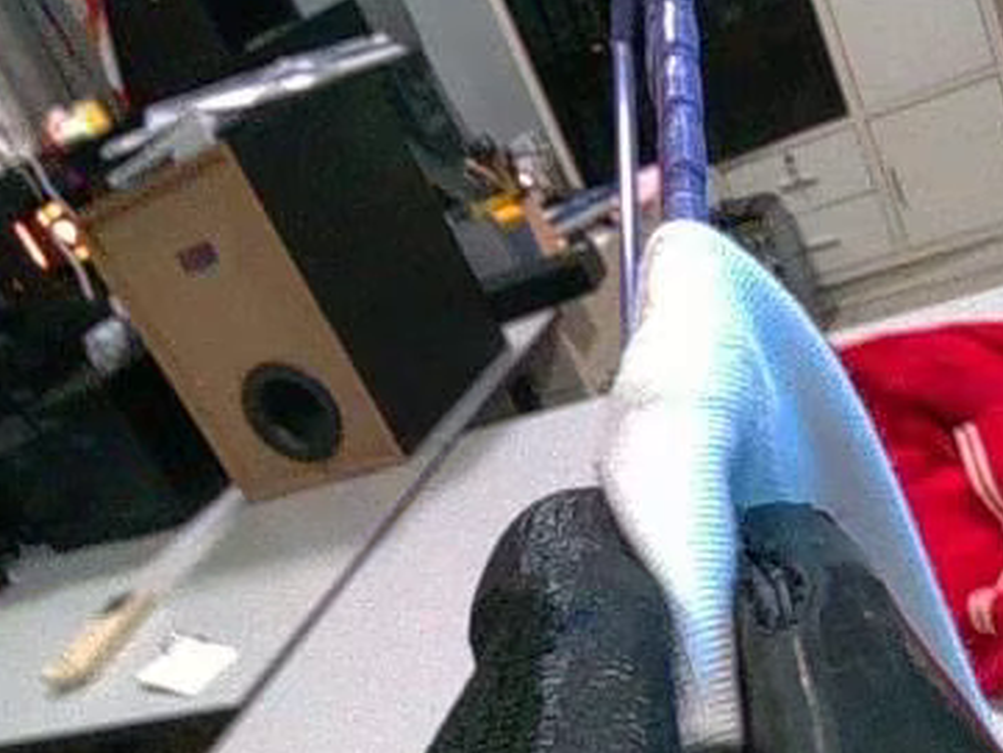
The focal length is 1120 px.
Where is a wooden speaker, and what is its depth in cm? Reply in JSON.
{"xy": [287, 268], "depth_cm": 98.1}
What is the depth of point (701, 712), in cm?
7.1
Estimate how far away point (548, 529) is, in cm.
8.3
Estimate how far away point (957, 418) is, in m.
0.602
